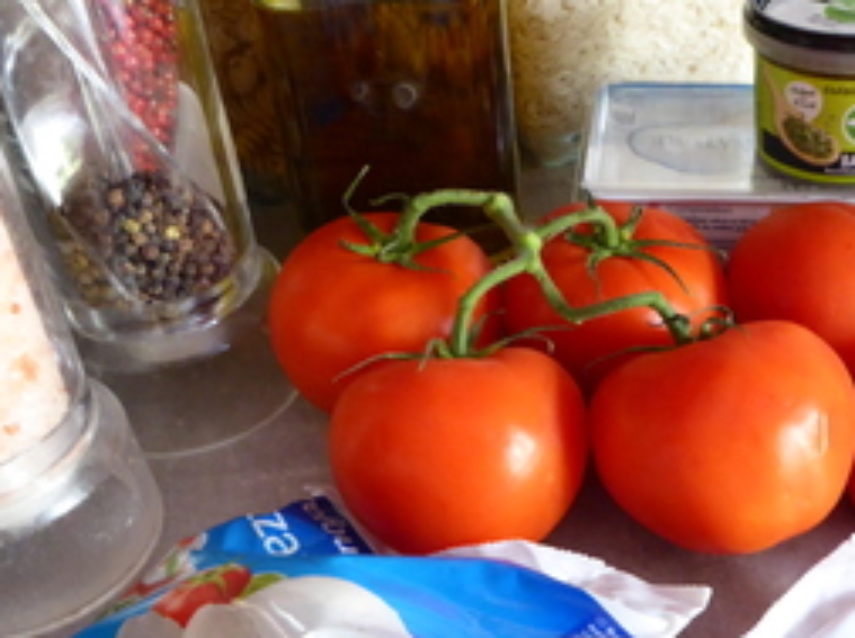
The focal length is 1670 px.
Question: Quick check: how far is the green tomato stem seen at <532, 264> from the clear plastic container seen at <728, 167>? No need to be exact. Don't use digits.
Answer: Ten centimetres.

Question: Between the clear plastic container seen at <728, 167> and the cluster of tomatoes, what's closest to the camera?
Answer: The cluster of tomatoes.

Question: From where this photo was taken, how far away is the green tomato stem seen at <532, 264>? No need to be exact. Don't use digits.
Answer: Forty-one centimetres.

